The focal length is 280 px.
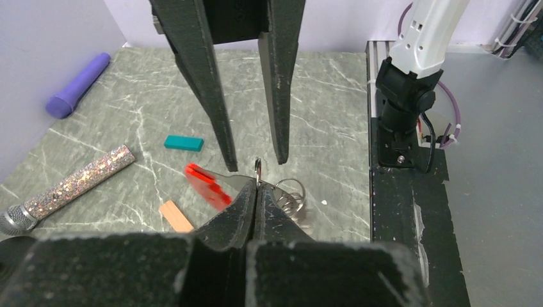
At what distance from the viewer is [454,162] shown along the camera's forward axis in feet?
1.56

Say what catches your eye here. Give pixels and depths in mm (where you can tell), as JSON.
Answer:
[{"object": "teal block", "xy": [184, 142], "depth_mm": 551}, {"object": "silvery coil", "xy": [291, 196]}, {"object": "tan wooden block", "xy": [174, 217], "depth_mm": 452}, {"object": "glittery tube", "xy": [70, 185], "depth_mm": 486}, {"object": "keyring", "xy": [258, 167]}]

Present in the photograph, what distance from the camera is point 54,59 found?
2.082ft

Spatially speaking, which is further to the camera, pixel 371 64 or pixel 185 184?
pixel 371 64

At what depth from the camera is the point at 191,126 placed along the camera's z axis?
591 mm

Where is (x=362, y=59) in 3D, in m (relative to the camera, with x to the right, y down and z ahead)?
(0.223, -0.234, 0.674)

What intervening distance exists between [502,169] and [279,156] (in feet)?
1.65

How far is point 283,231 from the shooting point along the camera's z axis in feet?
0.27

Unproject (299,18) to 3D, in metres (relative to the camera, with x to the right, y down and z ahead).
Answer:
(0.012, -0.055, 0.111)

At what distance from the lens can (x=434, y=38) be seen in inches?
14.12

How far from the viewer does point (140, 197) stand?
0.50 m

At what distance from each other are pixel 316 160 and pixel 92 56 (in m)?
0.67

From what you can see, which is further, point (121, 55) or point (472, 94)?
point (121, 55)

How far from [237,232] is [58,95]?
0.74 metres

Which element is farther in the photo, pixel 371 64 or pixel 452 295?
pixel 371 64

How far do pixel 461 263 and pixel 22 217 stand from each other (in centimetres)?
68.2

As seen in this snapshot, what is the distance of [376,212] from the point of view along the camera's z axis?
1.441ft

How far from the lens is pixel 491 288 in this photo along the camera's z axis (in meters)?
0.36
